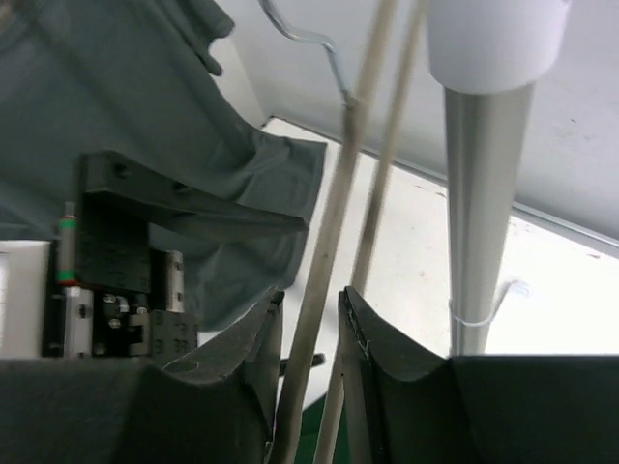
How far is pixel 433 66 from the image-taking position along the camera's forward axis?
3.15 inches

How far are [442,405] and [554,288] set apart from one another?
1.874 feet

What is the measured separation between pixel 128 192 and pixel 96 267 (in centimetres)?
3.6

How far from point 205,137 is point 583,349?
0.625 m

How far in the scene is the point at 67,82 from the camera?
1.365 feet

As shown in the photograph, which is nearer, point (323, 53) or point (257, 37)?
point (323, 53)

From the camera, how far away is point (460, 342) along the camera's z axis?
219 mm

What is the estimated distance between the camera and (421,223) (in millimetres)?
618

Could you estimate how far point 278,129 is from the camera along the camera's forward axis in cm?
82.5

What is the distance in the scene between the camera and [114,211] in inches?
7.17

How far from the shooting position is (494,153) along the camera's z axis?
0.096 m

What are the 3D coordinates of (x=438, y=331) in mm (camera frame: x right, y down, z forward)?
(172, 133, 523)

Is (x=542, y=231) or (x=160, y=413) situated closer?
(x=160, y=413)

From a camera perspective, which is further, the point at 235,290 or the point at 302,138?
the point at 302,138

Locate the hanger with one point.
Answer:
[349,145]

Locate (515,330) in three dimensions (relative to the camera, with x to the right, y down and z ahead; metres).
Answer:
(0.261, 0.124, 0.487)

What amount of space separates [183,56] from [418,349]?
22.42 inches

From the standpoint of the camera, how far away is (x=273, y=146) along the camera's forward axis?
0.771 m
